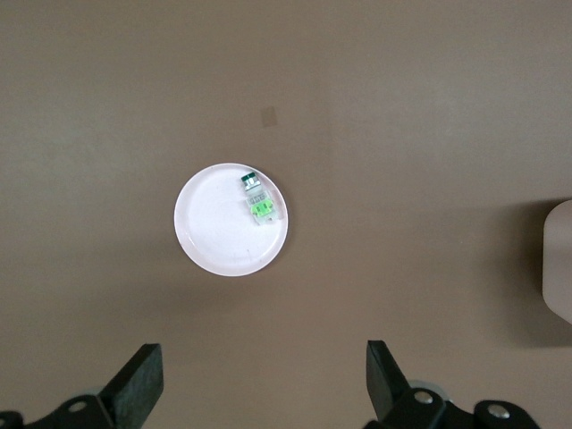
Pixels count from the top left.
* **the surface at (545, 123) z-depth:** 54.6 centimetres.
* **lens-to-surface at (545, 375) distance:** 60.2 centimetres.
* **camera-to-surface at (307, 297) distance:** 59.4 centimetres.
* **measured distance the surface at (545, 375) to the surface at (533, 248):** 23.0 centimetres.
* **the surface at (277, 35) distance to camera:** 53.8 centimetres.
